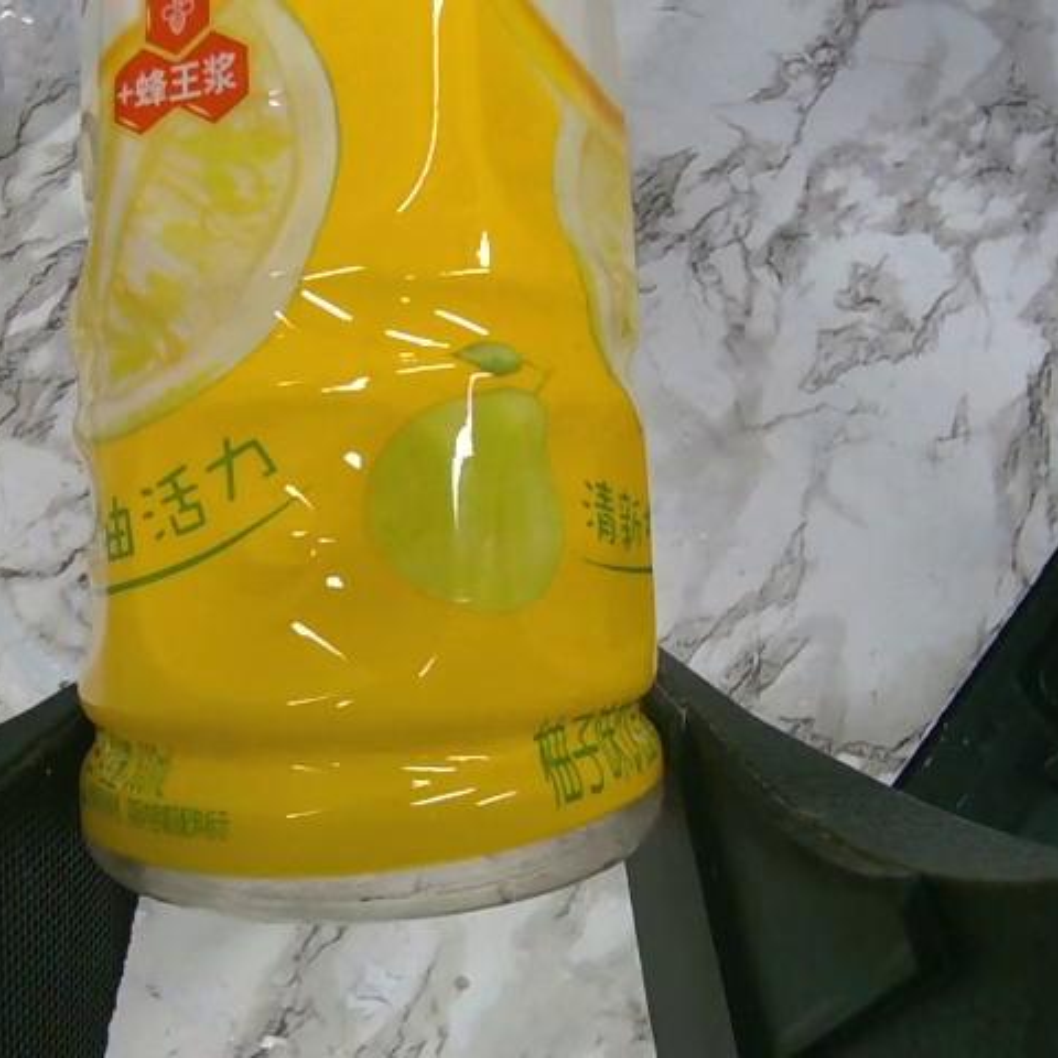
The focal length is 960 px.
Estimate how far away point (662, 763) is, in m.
0.107
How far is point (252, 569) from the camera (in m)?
0.085
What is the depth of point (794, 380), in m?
0.351
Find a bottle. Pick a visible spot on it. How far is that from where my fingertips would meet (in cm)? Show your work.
Where the fingertips would meet: at (389, 660), depth ≈ 14.9 cm
Bottle: at (373, 441), depth ≈ 8.5 cm
Ahead = object depth − fingertip depth = 8.5 − 14.9 = -6.4 cm
Right of the fingertips ≈ 0.2 cm
Down from the fingertips ≈ -2.7 cm
Straight-line distance = √(ahead² + right² + down²) = √((-6.4)² + 0.2² + (-2.7)²) = 6.9 cm
